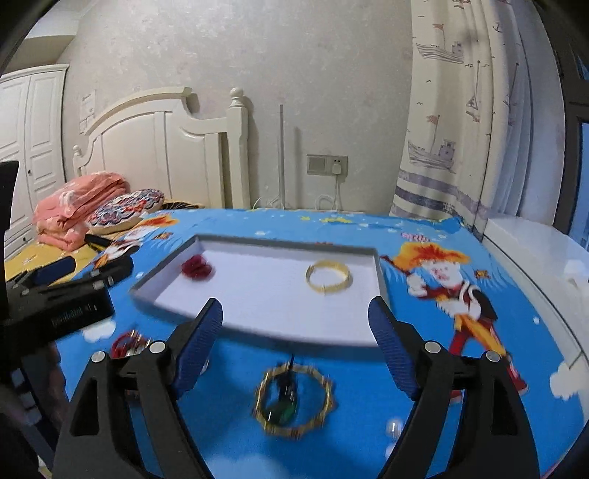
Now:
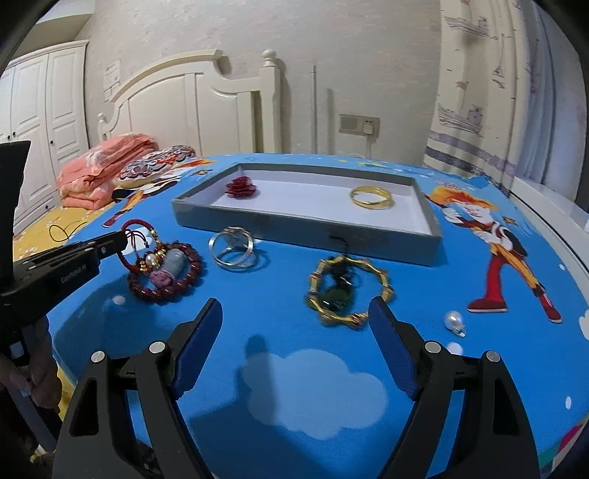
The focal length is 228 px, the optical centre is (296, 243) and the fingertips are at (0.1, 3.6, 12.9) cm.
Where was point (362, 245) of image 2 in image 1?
[308, 352]
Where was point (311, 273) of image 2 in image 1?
[257, 386]
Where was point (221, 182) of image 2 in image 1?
[177, 260]
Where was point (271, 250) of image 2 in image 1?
[222, 354]
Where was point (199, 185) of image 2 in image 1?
[156, 267]
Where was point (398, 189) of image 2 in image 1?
[357, 262]
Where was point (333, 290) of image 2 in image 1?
[278, 402]
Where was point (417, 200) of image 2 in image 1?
[376, 276]
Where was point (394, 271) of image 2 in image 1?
[340, 375]
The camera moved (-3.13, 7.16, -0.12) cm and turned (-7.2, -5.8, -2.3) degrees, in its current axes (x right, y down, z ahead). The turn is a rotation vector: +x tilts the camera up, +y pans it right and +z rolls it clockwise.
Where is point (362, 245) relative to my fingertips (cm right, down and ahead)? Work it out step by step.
Same point in image 1: (308, 352)
Lens distortion: too large to triangulate
Depth by eye ≈ 19.4 cm
Right of the camera ≈ 5.8 cm
Down from the camera ≈ 0.2 cm
From the fingertips = (right, down, depth) - fingertips = (5.8, 0.2, 19.4) - (0.1, 3.6, 12.9) = (5.7, -3.4, 6.5) cm
Between the fingers? no
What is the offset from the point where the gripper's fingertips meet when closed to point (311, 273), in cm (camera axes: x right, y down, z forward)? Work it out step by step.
Same point in image 1: (257, 386)
Lens distortion: too large to triangulate
Depth by eye ≈ 17.5 cm
Right of the camera = (x - centre x) * depth / focal length = (311 - 296) * 17.5 / 228 = 1.2 cm
Down from the camera = (y - centre y) * depth / focal length = (273 - 243) * 17.5 / 228 = 2.3 cm
From the fingertips = (right, down, depth) - fingertips = (1.2, 2.3, 17.5) - (0.1, 3.6, 12.9) = (1.1, -1.3, 4.6) cm
Between the fingers? no
